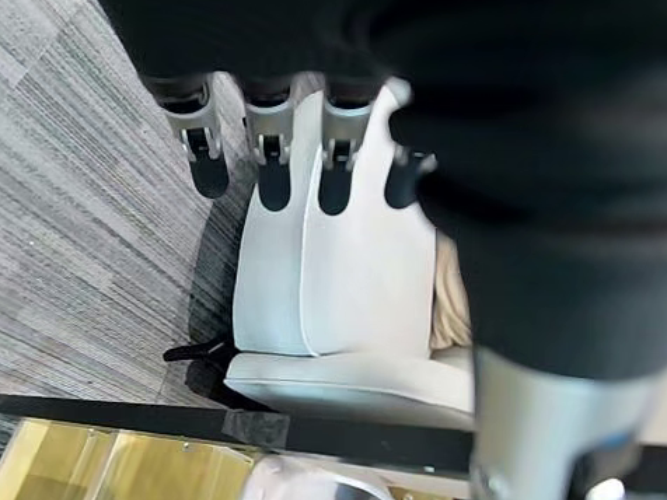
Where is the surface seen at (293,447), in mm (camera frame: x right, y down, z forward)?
(-23, 116, 249)

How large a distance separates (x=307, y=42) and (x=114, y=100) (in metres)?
0.716

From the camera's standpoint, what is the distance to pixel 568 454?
74 millimetres

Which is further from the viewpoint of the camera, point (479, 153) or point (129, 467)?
point (129, 467)

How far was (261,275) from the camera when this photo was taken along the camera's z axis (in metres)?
0.700

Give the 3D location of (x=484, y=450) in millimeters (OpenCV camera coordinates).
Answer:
(29, 39, 82)

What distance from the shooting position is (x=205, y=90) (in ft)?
0.407

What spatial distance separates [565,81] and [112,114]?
2.457ft

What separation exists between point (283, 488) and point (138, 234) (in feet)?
1.801

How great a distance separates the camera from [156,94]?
10.9 centimetres

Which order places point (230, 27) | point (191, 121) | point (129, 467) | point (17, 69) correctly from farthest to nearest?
point (17, 69), point (129, 467), point (191, 121), point (230, 27)

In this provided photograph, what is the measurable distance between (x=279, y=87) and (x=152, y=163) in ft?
2.185

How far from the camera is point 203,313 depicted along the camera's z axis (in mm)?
777

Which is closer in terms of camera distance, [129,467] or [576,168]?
[576,168]

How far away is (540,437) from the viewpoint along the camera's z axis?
0.074 metres

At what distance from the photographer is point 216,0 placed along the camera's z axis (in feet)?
0.211

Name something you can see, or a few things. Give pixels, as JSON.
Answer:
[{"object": "pale chair", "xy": [325, 321]}]

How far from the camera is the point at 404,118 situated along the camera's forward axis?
0.062 m
